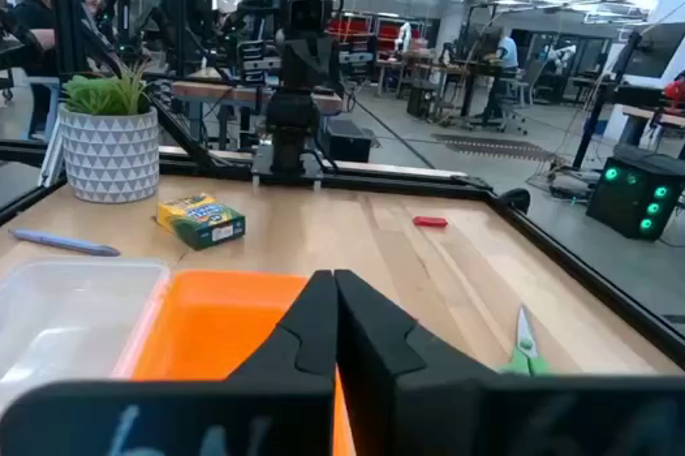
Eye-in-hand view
Input: Which is closer to the end-of-arm tool, the green-handled scissors at column 526, row 364 or the yellow-green crayon box at column 202, row 220?
Output: the green-handled scissors
